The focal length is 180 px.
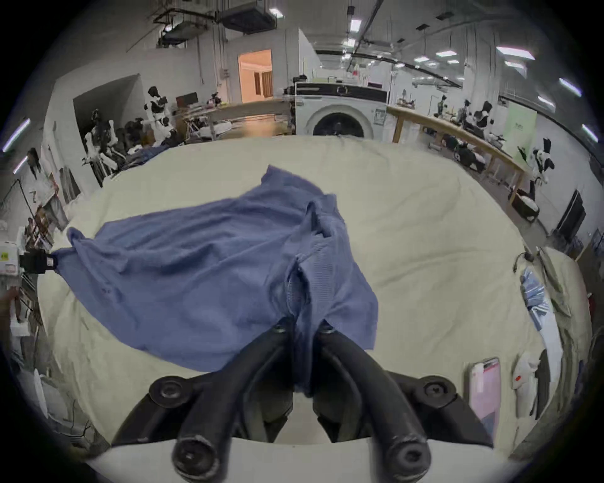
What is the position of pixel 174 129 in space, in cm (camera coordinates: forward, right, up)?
(249.7, -255.0, 224.6)

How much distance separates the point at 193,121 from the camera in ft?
9.76

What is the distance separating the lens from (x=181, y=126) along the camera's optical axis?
3088 mm

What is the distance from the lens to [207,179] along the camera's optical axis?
440 millimetres

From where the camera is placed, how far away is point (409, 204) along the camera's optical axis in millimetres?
342

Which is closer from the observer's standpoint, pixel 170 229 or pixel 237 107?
pixel 170 229

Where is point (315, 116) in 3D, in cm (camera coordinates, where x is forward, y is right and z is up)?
(98.1, 9.0, 81.2)

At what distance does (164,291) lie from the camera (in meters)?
0.17

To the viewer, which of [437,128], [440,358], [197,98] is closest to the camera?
[440,358]

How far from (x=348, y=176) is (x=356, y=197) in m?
0.10

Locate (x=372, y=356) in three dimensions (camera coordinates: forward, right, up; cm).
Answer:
(16.1, 7.7, -12.6)

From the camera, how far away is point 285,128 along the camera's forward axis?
1451 millimetres

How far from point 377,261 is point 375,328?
107 millimetres

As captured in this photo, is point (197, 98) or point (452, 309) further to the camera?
point (197, 98)

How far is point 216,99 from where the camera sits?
254.0 centimetres

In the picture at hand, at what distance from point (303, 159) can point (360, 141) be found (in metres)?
0.35

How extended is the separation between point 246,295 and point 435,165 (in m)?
0.79

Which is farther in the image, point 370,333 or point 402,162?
point 402,162

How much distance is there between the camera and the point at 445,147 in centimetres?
310.8

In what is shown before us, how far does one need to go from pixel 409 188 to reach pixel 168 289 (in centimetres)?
52.2

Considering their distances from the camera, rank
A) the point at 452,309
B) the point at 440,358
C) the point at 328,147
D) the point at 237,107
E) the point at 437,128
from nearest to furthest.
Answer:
the point at 440,358, the point at 452,309, the point at 328,147, the point at 437,128, the point at 237,107

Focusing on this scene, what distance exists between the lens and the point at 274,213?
0.25 meters

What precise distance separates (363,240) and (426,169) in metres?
0.47
